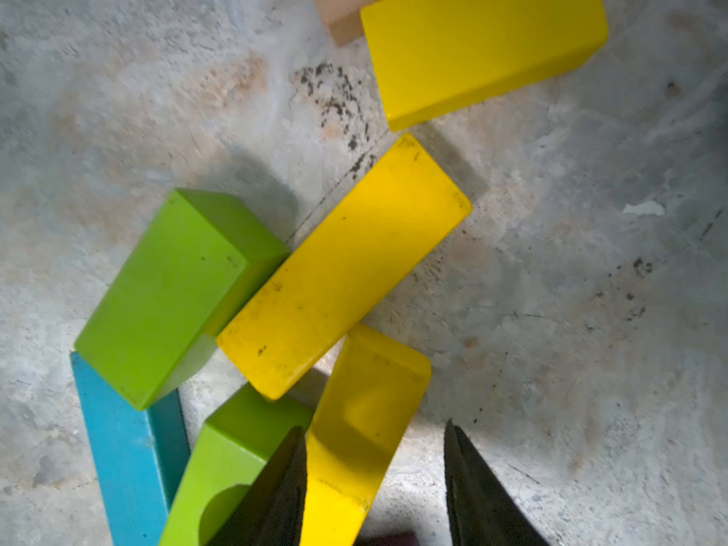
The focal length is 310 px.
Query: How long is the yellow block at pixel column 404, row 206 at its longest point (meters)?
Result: 0.088 m or so.
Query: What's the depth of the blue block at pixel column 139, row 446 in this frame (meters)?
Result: 0.115 m from the camera.
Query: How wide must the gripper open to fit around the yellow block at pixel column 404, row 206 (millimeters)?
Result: Roughly 29 mm.
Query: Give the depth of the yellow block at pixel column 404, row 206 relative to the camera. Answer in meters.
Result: Roughly 0.092 m.
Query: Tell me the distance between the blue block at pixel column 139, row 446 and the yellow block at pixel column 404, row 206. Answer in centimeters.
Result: About 12.7 cm apart.
